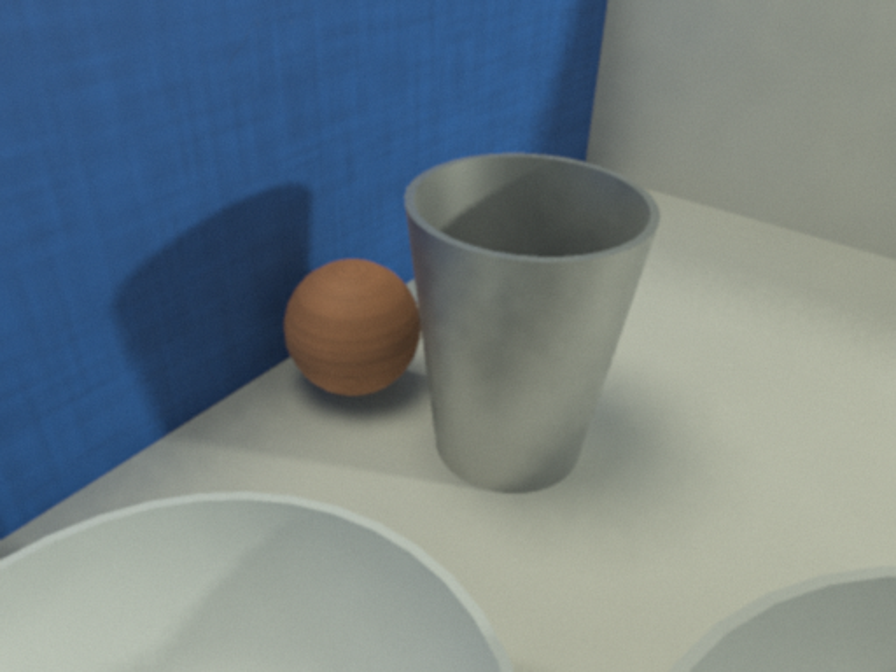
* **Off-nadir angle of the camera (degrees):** 56°
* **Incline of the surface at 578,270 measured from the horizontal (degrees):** 84°
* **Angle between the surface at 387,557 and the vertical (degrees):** 18°
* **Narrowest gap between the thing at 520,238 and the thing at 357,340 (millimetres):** 13 mm
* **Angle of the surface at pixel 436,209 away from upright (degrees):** 7°
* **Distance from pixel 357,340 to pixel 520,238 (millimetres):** 74 mm
